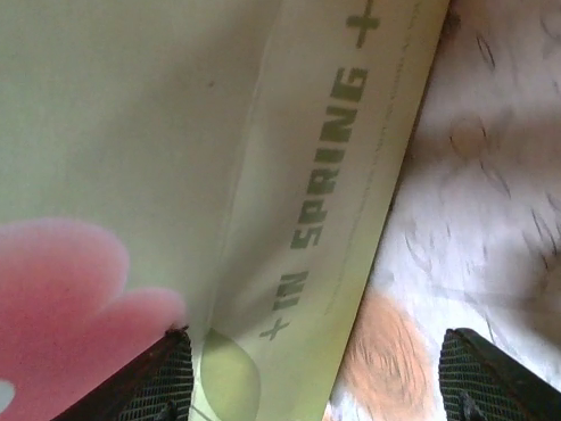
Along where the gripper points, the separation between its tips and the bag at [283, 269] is 2.0 cm.
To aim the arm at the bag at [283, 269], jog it 0.8 cm to the left and 0.8 cm up.
